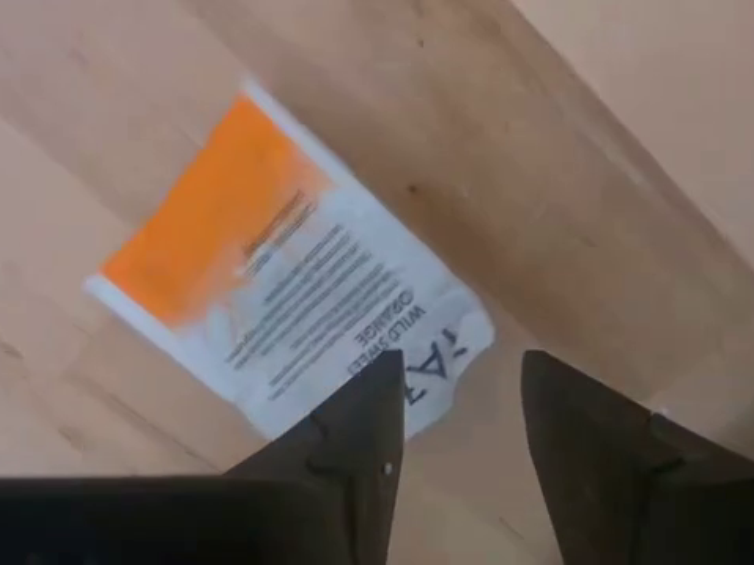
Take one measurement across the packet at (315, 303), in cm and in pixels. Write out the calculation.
True span ≈ 8.2 cm
Edges: (172, 186), (447, 412)
Span in the image = √((447 − 172)² + (412 − 186)²) = 356 px
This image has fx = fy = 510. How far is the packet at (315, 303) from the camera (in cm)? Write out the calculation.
Depth = focal length × true span ÷ span in the image = 510 × 8.2 ÷ 356 = 11.7 cm
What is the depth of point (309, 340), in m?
0.120
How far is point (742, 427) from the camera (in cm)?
12.4
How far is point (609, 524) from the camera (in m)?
0.069
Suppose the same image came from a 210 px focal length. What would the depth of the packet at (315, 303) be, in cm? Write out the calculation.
Depth = focal length × true span ÷ span in the image = 210 × 8.2 ÷ 356 = 4.8 cm
